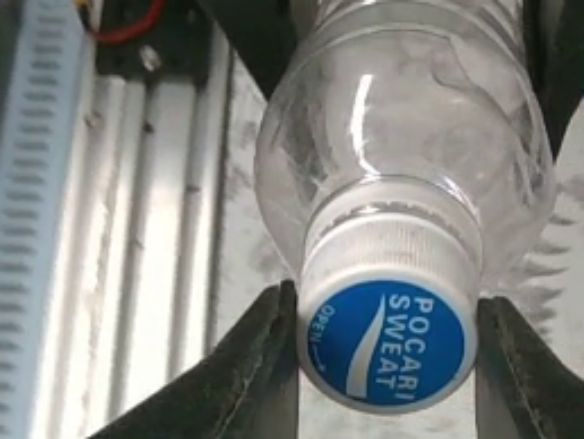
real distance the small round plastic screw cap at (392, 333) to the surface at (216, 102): 440 mm.
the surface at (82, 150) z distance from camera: 553 mm.
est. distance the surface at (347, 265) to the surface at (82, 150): 442 mm.
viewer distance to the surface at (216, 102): 561 mm.
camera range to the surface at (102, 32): 569 mm.
